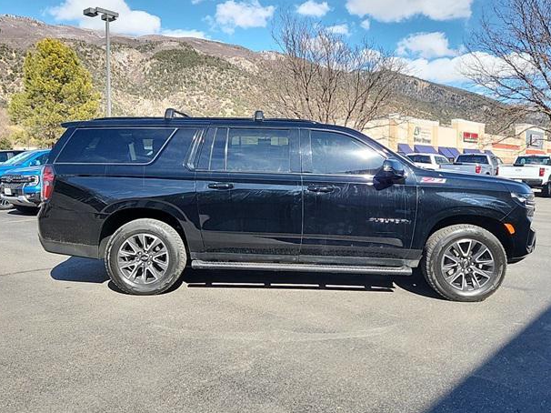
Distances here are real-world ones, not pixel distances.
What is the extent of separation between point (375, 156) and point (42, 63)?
29.9 m

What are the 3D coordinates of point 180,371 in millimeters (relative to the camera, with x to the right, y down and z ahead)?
(-699, 1214, 3121)

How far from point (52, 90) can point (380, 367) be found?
31.0 meters

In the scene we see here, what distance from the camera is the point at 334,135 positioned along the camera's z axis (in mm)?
4755

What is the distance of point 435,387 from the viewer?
2949 millimetres

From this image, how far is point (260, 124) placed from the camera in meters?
4.82

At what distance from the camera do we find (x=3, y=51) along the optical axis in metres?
61.6

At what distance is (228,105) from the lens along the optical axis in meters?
62.4

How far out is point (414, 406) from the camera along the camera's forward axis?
2.74 m

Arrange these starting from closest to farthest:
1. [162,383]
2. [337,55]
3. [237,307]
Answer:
1. [162,383]
2. [237,307]
3. [337,55]

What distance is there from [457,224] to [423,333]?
59.9 inches

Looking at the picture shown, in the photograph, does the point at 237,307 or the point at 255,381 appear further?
the point at 237,307

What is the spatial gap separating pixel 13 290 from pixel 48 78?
92.3ft

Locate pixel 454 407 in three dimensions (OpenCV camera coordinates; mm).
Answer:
(1157, 1297, 2736)

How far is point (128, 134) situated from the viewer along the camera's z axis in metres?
4.92

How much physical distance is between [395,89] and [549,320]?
63.7 ft

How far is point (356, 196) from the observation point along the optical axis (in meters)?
4.59

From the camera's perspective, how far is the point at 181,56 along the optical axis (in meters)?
75.2

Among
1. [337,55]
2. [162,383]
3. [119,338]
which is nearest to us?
[162,383]

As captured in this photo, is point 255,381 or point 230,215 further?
point 230,215

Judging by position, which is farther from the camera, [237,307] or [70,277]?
[70,277]

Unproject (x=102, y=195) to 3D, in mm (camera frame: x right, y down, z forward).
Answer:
(-1939, -128, 4738)

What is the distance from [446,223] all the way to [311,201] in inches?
62.4
